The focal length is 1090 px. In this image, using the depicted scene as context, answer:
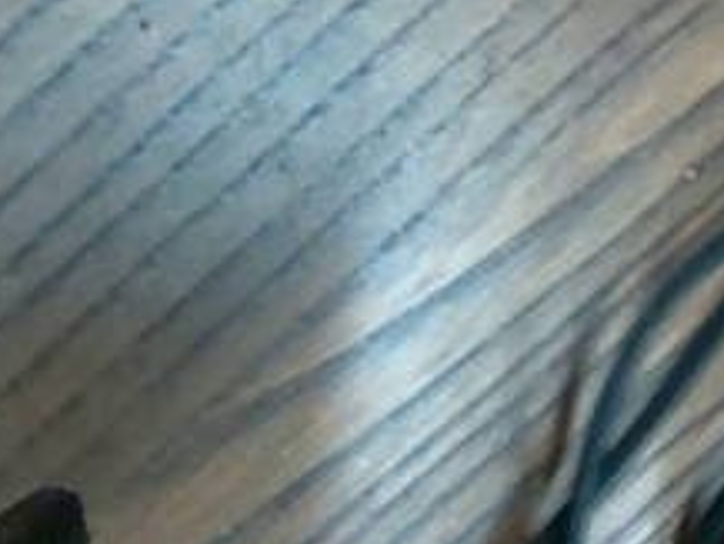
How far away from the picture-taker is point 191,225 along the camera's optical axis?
16.2 cm

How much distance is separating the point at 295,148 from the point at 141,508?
0.184ft

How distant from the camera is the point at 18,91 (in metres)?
0.159

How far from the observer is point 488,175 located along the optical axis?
16.8 cm

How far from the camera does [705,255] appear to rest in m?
0.173

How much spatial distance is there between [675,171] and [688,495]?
0.052 metres

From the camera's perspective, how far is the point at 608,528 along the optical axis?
17.0cm

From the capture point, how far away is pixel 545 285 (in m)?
0.169

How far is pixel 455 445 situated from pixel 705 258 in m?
0.050

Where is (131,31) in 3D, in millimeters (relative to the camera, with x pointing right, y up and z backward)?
(-33, 35, -161)

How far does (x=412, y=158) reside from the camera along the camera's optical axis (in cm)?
16.6

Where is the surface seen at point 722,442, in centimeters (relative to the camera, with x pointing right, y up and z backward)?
(5.8, -2.7, -17.3)

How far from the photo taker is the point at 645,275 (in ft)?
0.562

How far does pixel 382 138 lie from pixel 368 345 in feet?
0.103

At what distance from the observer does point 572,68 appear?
0.557 ft

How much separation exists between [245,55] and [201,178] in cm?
2.0

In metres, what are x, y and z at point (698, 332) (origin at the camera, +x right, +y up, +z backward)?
(0.055, -0.010, -0.172)

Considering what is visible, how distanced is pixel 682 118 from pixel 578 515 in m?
0.065
